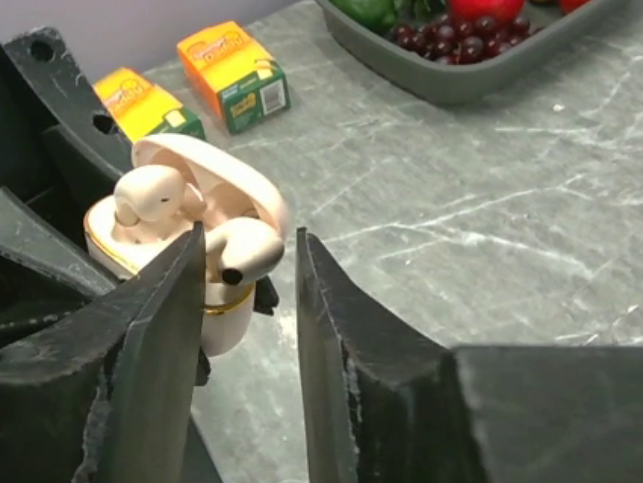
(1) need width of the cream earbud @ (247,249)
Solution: 0.7 inches
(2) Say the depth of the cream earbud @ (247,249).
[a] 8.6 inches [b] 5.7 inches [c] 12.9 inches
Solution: b
